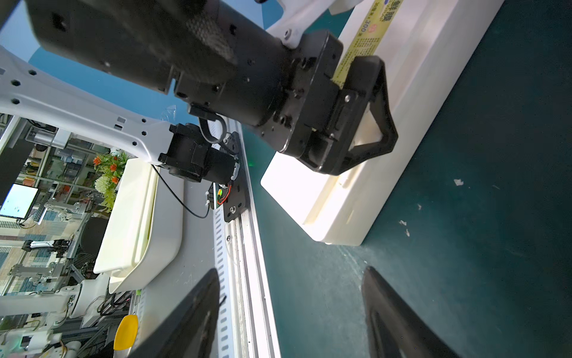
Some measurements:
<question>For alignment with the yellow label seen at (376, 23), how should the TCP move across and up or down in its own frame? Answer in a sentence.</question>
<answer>You'd move 83 mm right and 119 mm up.</answer>
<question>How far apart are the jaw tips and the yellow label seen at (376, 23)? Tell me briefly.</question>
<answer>218 mm in a straight line.</answer>
